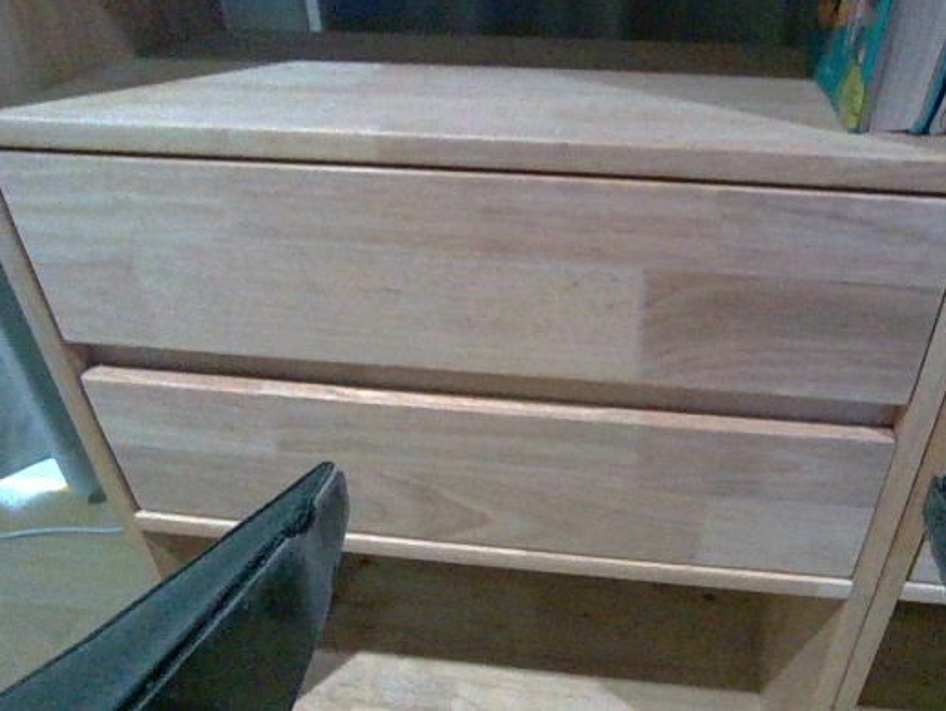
The teal book located at x=908, y=4: lateral and vertical shift needed to align the TCP?
(A) left 16 cm / up 3 cm
(B) right 16 cm / up 3 cm
(C) right 16 cm / down 3 cm
(D) left 16 cm / down 3 cm
B
What forward distance along the approach axis separates the fingertips from the teal book located at x=908, y=4?
(A) 23 cm
(B) 45 cm
(C) 64 cm
(D) 32 cm
D
